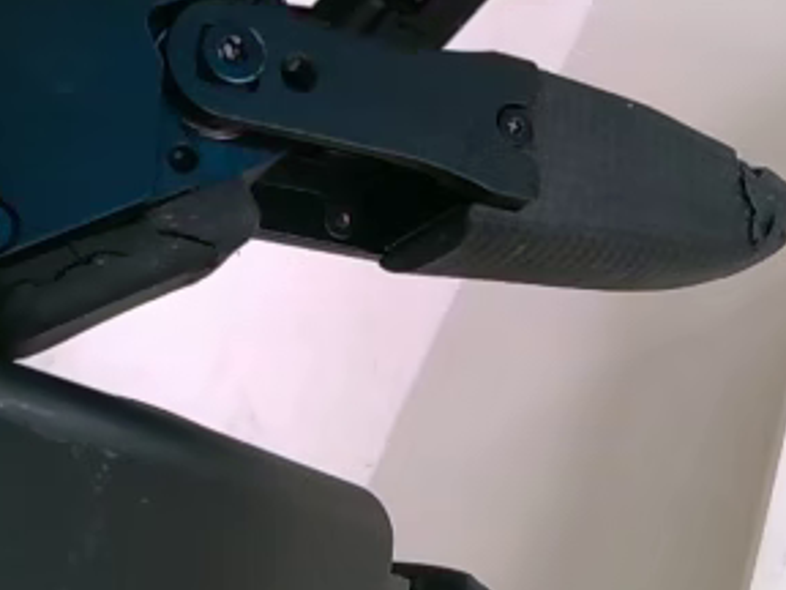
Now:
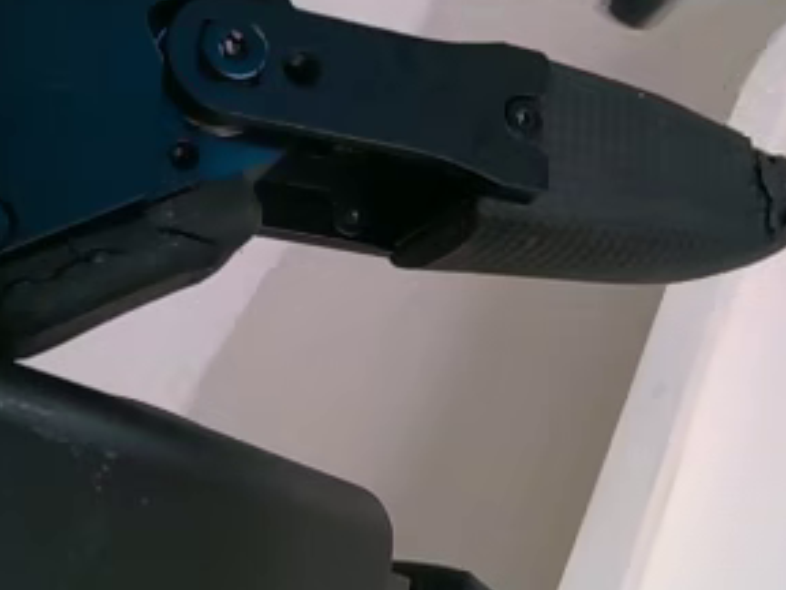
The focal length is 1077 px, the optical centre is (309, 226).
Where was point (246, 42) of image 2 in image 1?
on the gripper
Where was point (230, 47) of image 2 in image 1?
on the gripper
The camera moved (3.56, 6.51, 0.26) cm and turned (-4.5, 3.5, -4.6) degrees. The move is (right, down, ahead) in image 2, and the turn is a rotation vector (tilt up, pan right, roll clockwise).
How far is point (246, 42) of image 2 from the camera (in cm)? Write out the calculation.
Match in image 1: it moves with the camera, so can't triangulate
Depth: about 8.6 cm
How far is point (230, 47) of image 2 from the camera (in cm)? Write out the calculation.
Match in image 1: it moves with the camera, so can't triangulate
Depth: about 8.5 cm
